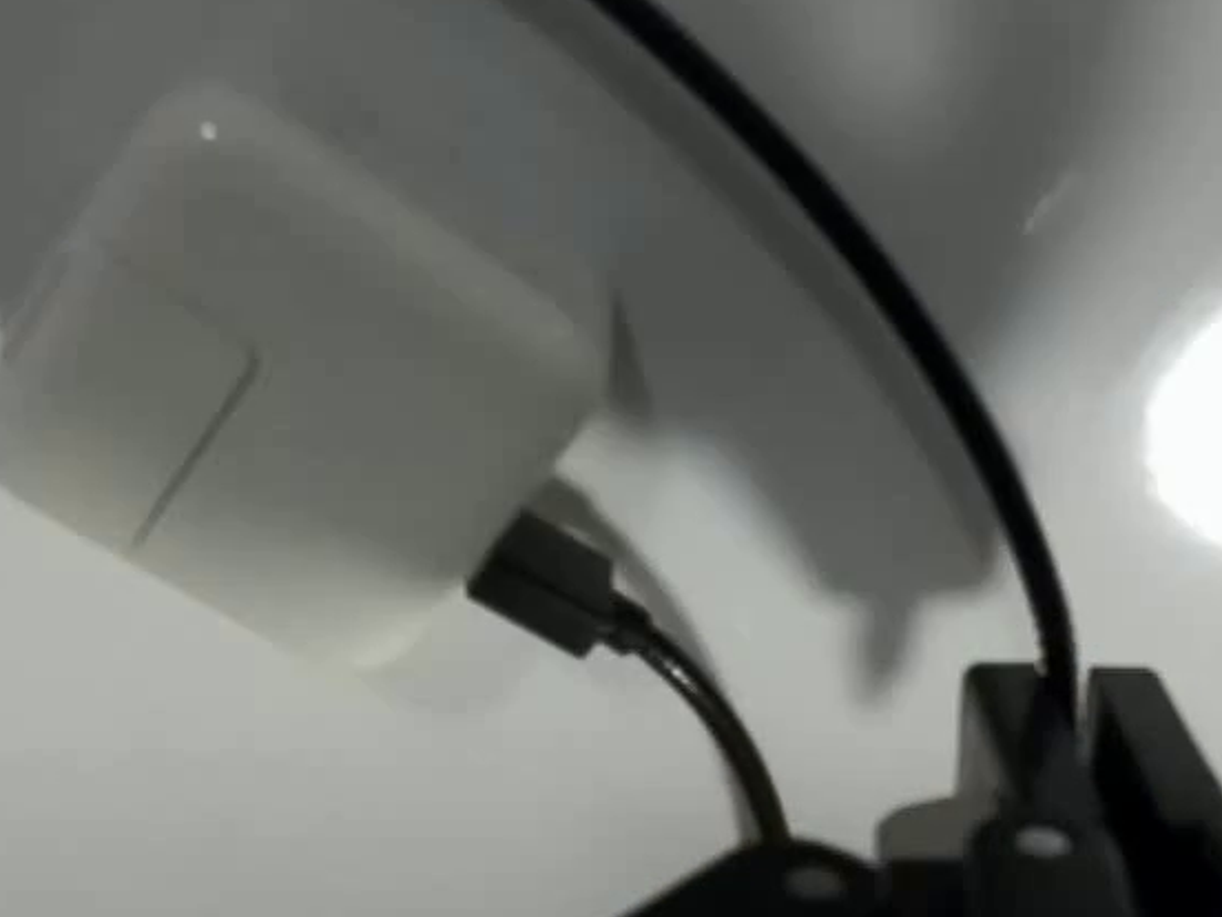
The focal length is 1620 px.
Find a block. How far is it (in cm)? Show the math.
Pixel: (302, 393)
Edges: (62, 244), (492, 545)
Size in pixels = √((492 - 62)² + (545 - 244)²) = 525 px
Real size ≈ 4.4 cm
Distance = focal length × real size / size in pixels = 1620 × 4.4 / 525 = 13.6 cm
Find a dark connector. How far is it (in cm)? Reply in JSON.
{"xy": [552, 583], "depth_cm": 17.5}
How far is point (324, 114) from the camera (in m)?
0.141
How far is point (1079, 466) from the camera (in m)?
0.190
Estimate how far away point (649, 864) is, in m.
0.216
